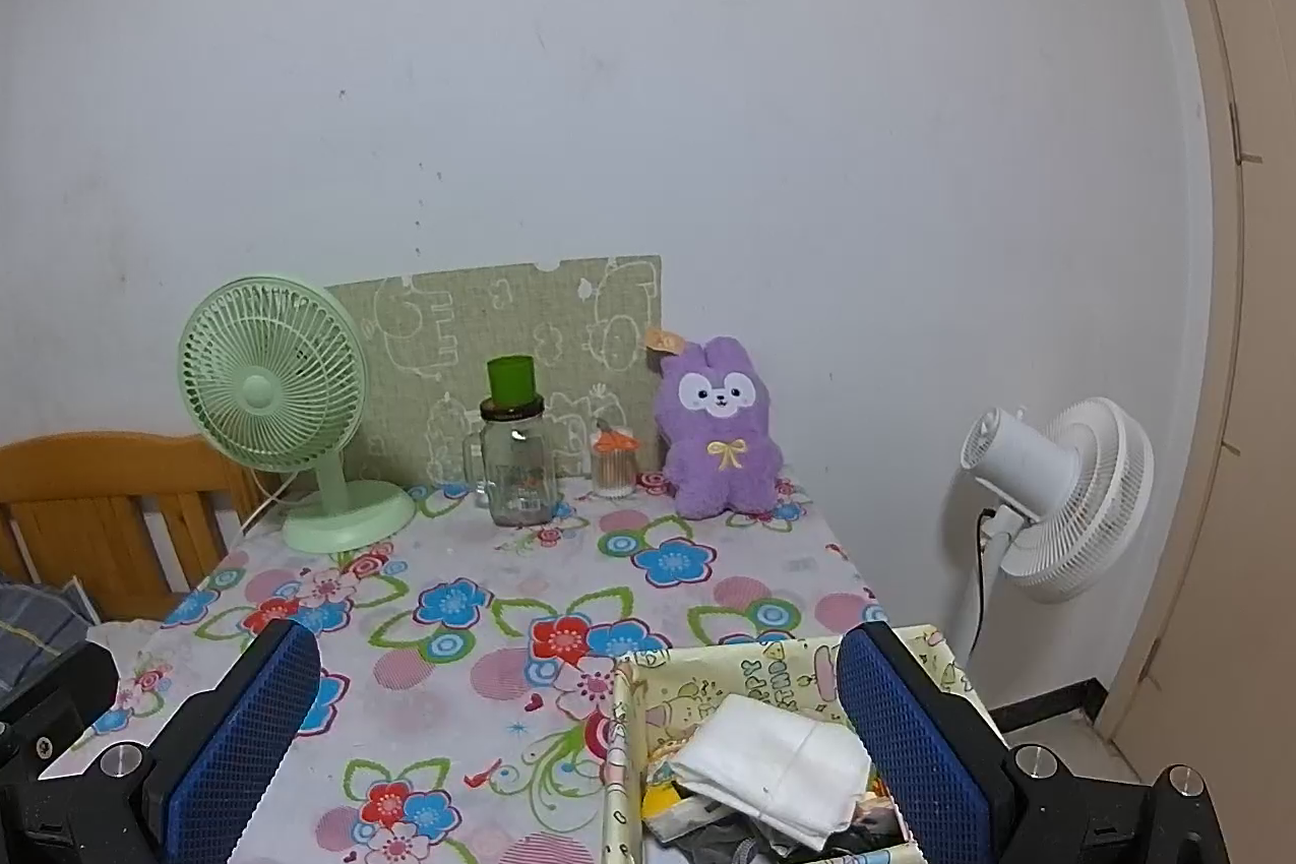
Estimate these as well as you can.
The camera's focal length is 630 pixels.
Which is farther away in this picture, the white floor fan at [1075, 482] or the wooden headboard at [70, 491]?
The wooden headboard

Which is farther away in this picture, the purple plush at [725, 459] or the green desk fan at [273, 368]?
The purple plush

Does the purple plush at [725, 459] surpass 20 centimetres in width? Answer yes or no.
No

